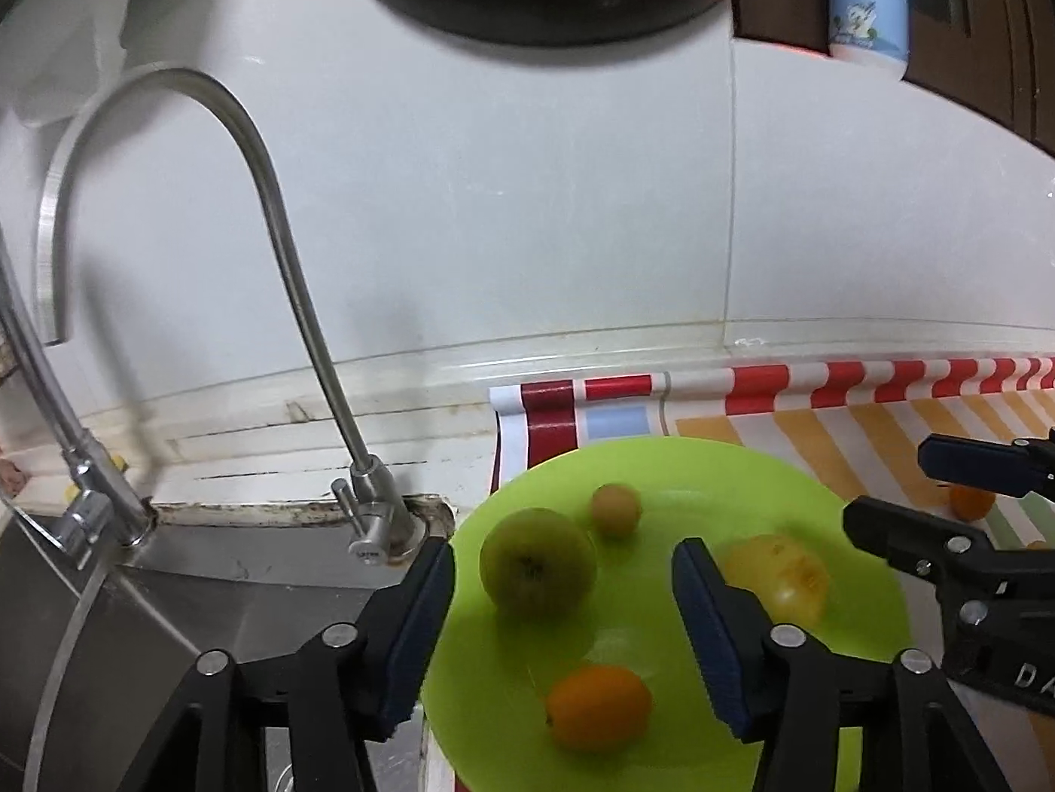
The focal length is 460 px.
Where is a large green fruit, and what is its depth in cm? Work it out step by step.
Location: (537, 561)
Edge pixels: (479, 563), (596, 563)
Apparent size = 596 - 479 = 117 px
True size ~ 4.9 cm
Distance = focal length * true size / apparent size = 460 * 4.9 / 117 = 19.3 cm
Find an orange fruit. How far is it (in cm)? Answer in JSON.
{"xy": [599, 710], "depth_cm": 13.7}
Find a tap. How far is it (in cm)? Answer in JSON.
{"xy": [373, 506], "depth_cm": 23.3}
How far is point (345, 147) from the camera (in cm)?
20.8
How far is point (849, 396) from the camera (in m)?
0.306
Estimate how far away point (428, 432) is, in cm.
31.3
